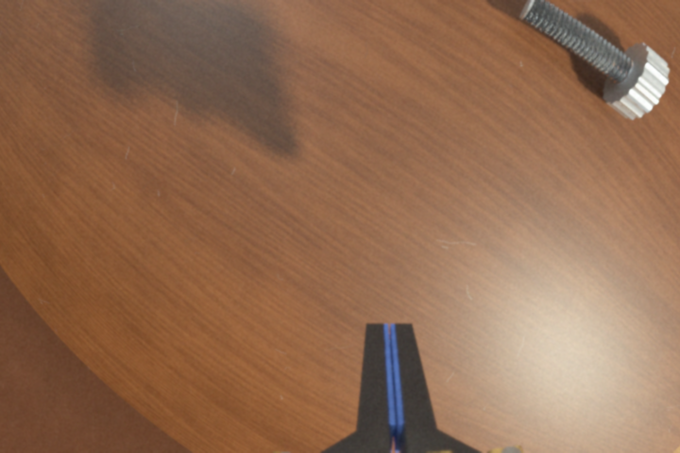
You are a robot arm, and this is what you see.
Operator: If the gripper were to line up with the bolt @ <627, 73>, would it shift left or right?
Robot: right
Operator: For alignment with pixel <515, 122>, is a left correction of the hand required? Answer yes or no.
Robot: no
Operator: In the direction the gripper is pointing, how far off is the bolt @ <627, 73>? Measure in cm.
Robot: 6.7 cm
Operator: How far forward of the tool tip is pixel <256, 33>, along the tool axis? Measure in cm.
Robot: 11.4 cm
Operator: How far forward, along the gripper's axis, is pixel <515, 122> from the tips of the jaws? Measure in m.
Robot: 0.091 m
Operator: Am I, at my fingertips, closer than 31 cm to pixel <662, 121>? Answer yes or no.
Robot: yes
